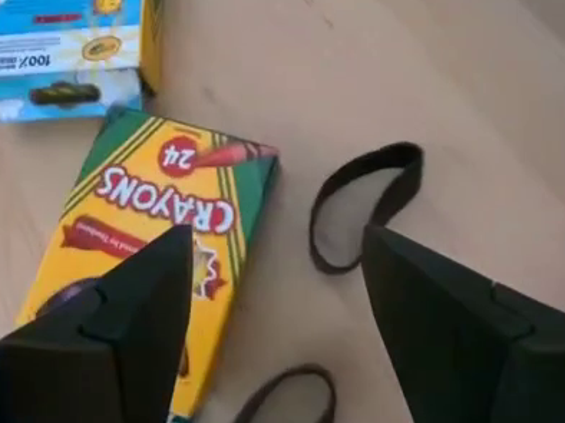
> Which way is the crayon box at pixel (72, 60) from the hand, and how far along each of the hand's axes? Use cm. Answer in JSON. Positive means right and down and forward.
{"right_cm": -8.2, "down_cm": -2.8, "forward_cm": 10.5}
